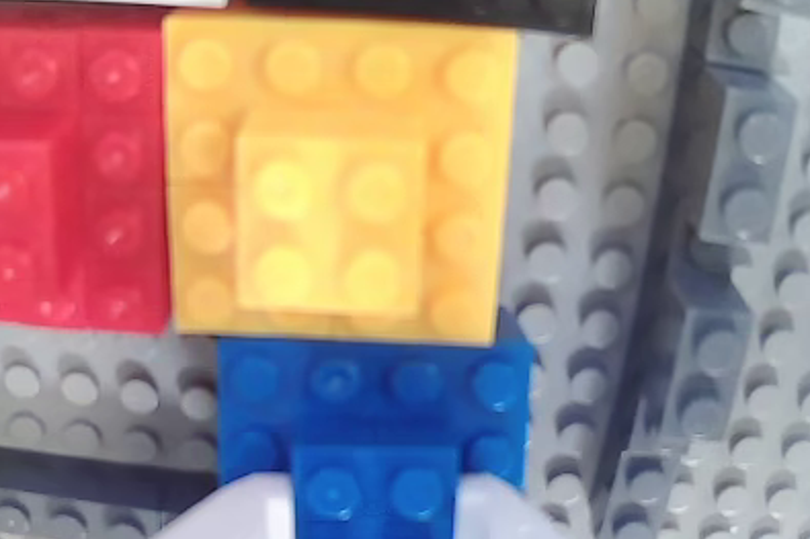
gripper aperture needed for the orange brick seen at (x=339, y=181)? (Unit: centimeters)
3.2 centimeters.

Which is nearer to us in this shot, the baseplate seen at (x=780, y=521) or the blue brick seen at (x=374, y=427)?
The blue brick.

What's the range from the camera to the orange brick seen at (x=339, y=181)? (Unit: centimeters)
9.7 centimeters.

